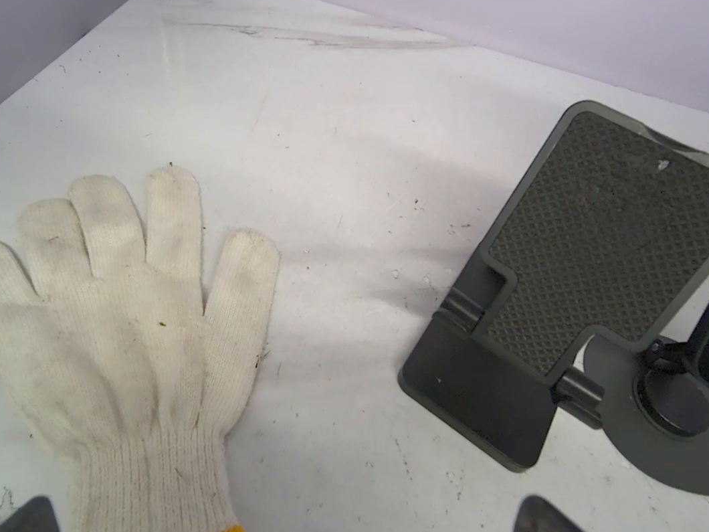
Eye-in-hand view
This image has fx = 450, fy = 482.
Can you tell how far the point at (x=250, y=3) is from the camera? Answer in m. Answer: 0.424 metres
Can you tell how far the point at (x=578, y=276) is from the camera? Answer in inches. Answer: 7.3 inches
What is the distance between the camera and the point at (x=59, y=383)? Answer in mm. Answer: 181 millimetres
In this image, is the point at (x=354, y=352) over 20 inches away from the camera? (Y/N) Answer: N
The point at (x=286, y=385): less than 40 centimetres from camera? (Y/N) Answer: Y
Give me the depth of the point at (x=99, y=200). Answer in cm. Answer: 25.0 centimetres
